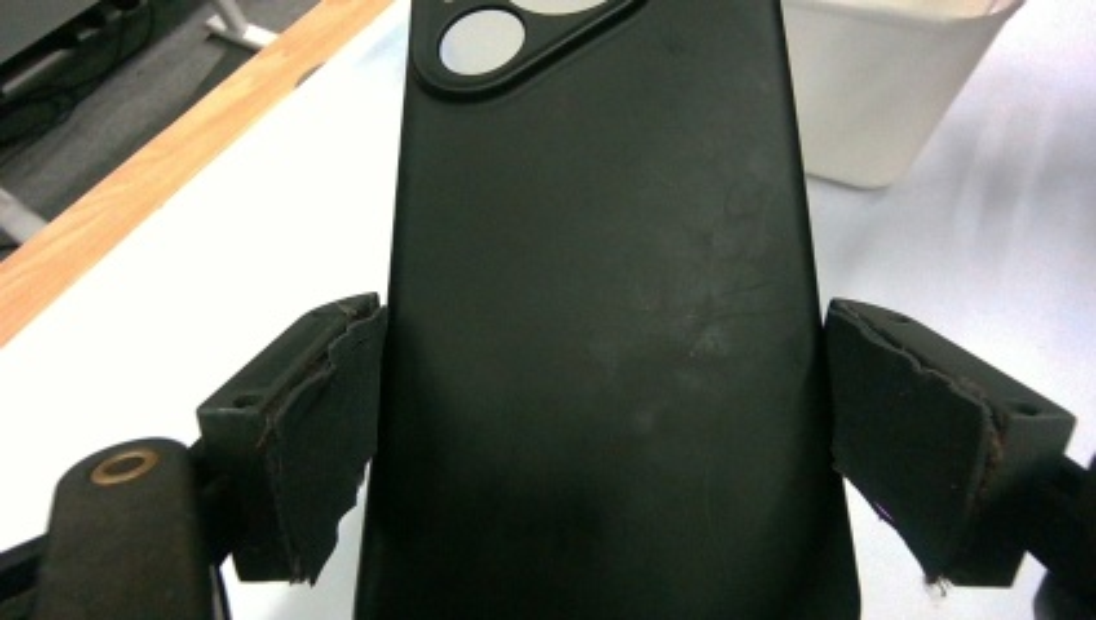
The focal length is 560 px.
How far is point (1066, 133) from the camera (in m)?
0.28
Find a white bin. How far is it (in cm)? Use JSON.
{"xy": [885, 55], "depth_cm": 21.5}
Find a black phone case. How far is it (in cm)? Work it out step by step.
Position in the image: (606, 484)
Edge pixels: (391, 310), (818, 310)
Apparent span = 818 − 391 = 427 px
Physical span ≈ 7.0 cm
Distance from the camera = focal length × physical span ÷ apparent span = 560 × 7.0 ÷ 427 = 9.2 cm
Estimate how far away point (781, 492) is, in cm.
8.2
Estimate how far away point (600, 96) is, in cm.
10.1
